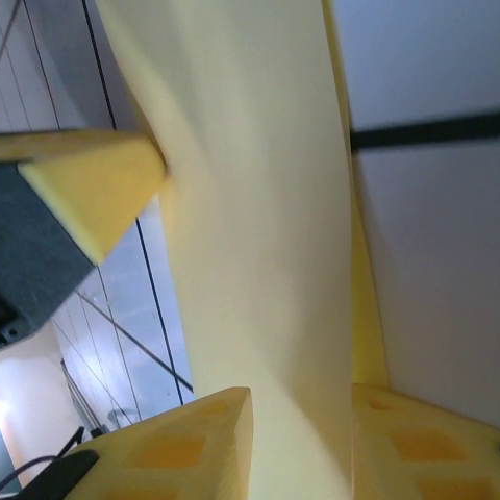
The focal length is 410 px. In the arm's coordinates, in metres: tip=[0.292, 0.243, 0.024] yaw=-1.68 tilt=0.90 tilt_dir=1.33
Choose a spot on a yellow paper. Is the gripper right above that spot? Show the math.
Yellow paper: at (230, 78)
Going straight down, the gripper lands at: (329, 386)
Error right in the picture ~ -0.033 m
Error up in the picture ~ 0.071 m
Picture right, in the arm's axes = (cos(yaw), sin(yaw)) = (cos(-1.68), sin(-1.68)) = (-0.109, -0.994)
Picture up, in the arm's axes = (-sin(yaw), cos(yaw)) = (0.994, -0.109)
Move = error right * picture right + error up * picture up = -0.033 * (-0.109, -0.994) + 0.071 * (0.994, -0.109) = (0.074, 0.025) m
Goal = tip + move = (0.292, 0.243) + (0.074, 0.025) = (0.366, 0.268) m
Distance to move = sqrt(0.074**2 + 0.025**2) = 0.078 m
Lined up (within 0.02 m)? 0.078 >= 0.02, so no
